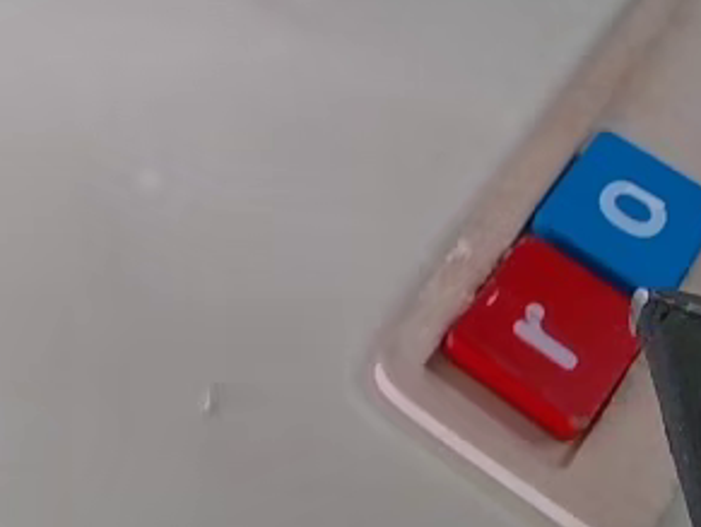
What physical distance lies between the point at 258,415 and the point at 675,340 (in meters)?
0.095

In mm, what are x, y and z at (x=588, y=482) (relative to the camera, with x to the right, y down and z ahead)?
(44, 41, 185)

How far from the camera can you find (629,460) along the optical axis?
18.8cm

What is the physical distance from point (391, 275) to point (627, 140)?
0.208 ft

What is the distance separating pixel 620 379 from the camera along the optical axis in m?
0.193

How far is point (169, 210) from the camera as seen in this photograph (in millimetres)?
195

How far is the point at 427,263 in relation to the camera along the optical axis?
0.204m

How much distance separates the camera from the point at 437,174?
0.703 ft

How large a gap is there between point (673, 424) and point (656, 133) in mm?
139

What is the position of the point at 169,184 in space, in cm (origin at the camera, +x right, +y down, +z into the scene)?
(-3.8, -1.7, 19.8)

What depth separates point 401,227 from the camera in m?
0.206

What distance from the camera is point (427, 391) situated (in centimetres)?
18.7

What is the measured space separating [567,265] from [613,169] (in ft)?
0.092

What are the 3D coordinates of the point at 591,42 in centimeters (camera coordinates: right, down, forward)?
(5.8, -5.4, 23.9)

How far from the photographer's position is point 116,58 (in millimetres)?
210

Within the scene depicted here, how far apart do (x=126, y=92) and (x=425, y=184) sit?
6.9 cm

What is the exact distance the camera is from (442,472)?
18.2 centimetres
